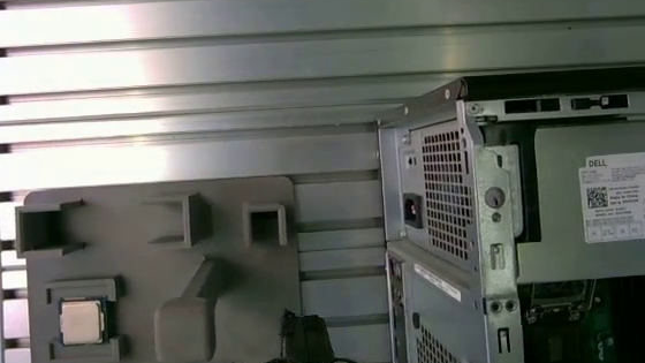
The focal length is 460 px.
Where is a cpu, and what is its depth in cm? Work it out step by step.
Position in the image: (84, 322)
Endpoints: (60, 322), (105, 322)
Span in pixels = 105 - 60 = 45 px
Physical span: about 3.5 cm
Distance from the camera = focal length * physical span / span in pixels = 460 * 3.5 / 45 = 35.8 cm
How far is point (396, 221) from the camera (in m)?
0.37
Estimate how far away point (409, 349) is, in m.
0.32
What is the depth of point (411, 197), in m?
0.34
